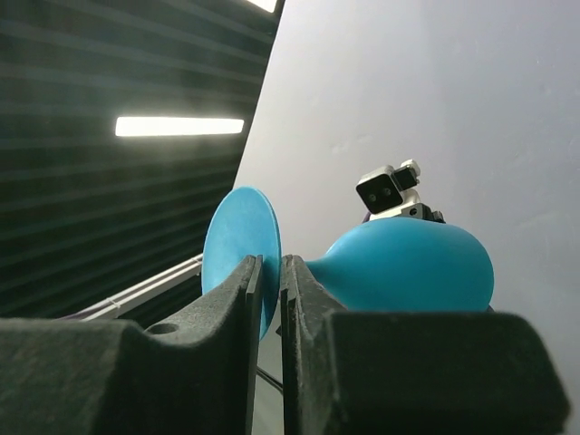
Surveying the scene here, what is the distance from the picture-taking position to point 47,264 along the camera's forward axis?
1.94 meters

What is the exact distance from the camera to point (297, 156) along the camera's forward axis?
81.0cm

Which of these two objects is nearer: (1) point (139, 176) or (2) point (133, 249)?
(1) point (139, 176)

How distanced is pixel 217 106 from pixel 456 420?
2.55 m

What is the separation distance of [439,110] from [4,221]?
1.88 metres

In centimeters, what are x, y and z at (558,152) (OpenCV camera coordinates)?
(44.6, -11.3, 58.6)

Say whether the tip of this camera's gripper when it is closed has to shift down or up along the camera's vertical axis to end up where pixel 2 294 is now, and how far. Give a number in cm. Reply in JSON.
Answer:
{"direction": "down", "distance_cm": 35.9}

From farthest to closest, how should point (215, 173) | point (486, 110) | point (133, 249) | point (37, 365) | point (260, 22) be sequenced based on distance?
point (215, 173)
point (133, 249)
point (260, 22)
point (486, 110)
point (37, 365)

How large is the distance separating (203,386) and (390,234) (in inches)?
5.59

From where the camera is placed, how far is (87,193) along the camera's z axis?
1.92 meters

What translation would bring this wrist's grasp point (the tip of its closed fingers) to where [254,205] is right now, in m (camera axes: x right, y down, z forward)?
(-0.008, -0.024, 0.013)

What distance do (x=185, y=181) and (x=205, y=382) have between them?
2.63 m

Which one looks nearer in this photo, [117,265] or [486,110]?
[486,110]

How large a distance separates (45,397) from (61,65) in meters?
1.83

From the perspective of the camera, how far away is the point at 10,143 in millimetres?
1466

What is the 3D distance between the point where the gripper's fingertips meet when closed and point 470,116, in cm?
61.8

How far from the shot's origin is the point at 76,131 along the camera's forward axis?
5.497 feet

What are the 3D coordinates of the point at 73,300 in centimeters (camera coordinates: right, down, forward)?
(-138.3, 50.7, 225.3)

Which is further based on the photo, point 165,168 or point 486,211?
point 165,168

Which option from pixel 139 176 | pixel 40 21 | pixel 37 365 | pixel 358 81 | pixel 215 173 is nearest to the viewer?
pixel 37 365

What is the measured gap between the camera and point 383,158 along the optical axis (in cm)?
72.2

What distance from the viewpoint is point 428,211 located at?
1.088ft

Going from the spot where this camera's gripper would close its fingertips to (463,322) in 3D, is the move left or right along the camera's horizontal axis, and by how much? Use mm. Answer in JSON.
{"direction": "right", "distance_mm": 24}

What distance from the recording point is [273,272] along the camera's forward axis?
138 mm

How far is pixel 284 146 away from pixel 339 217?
0.674 feet

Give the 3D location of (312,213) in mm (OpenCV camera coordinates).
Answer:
(50, -17, 830)

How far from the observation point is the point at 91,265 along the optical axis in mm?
2222
